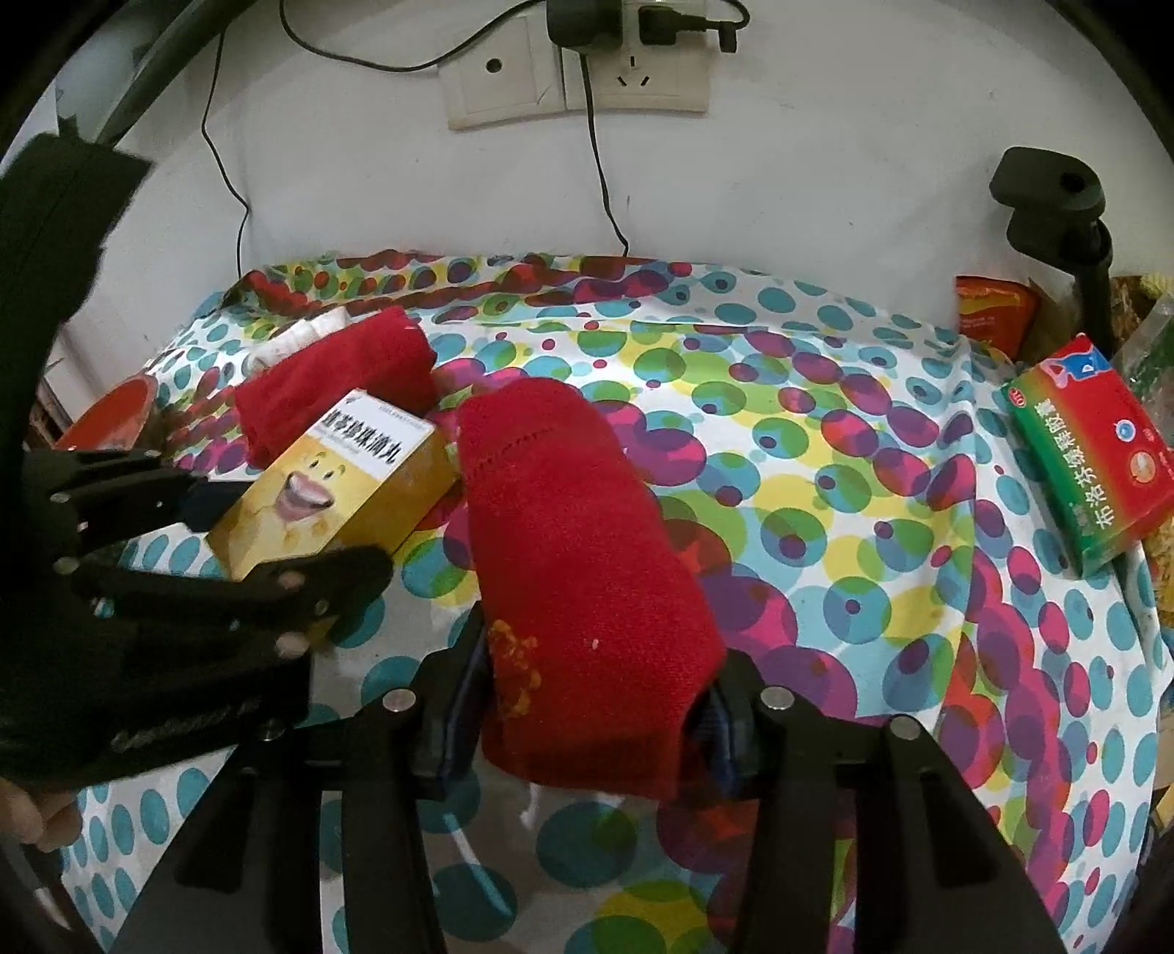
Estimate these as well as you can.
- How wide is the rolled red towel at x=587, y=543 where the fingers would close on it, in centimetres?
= 4.7
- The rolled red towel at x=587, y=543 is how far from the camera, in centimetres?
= 9.1
